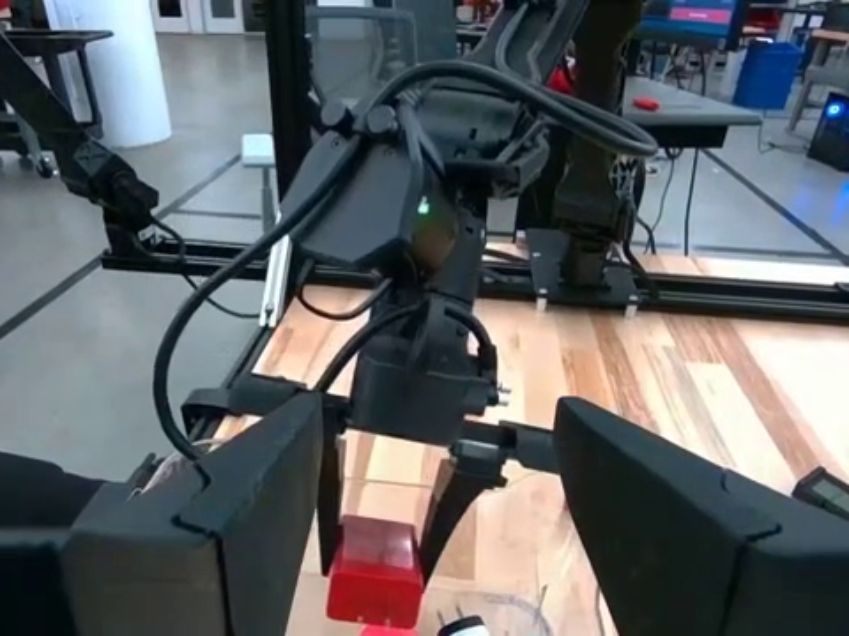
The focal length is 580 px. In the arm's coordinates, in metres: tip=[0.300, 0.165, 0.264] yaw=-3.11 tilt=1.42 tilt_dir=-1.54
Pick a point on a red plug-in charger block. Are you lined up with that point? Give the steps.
Red plug-in charger block: at (375, 590)
Where the gripper would land, going straight down: below the image
Gap right in the image ≈ -0.015 m
Gap up in the image ≈ 0.094 m
Image right, in the arm's axes = (cos(yaw), sin(yaw)) = (cos(-3.11), sin(-3.11)) = (-1.000, -0.032)
Image up, in the arm's axes = (-sin(yaw), cos(yaw)) = (0.032, -1.000)
Move = gap right × image right + gap up × image up = -0.015 × (-1.000, -0.032) + 0.094 × (0.032, -1.000) = (0.018, -0.094) m
Goal = tip + move = (0.300, 0.165) + (0.018, -0.094) = (0.318, 0.071) m
Length of the move = √(0.018² + (-0.094)²) = 0.096 m
Lined up (within 0.02 m)? 0.096 ≥ 0.02, so no
